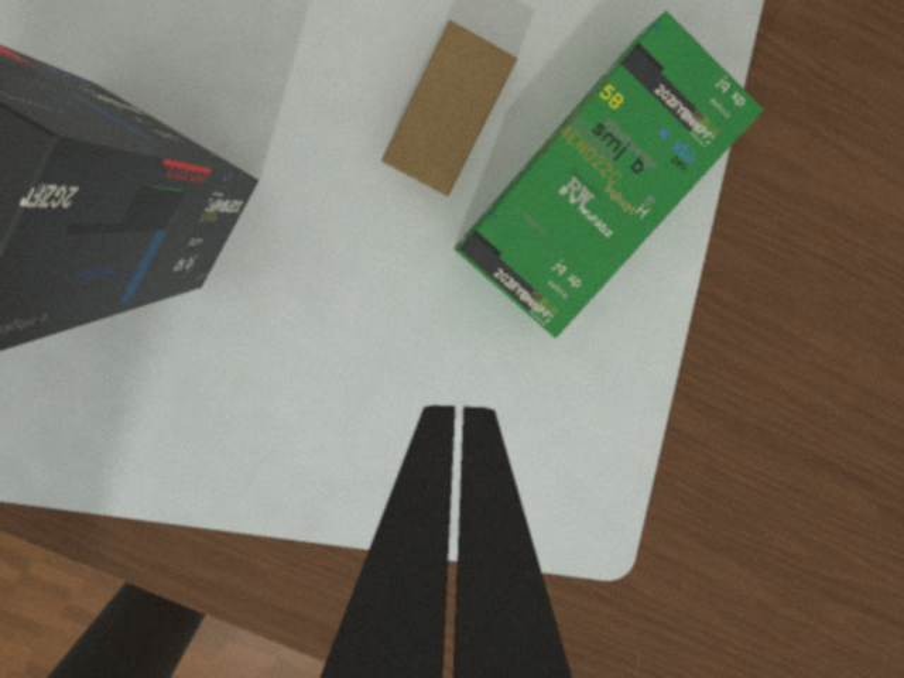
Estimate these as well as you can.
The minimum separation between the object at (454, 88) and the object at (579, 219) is 17 millimeters.
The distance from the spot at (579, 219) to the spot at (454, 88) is 78 millimeters.
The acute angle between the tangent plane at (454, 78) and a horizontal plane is 0 deg.
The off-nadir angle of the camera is 11 deg.
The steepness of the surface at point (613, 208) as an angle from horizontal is 0 deg.
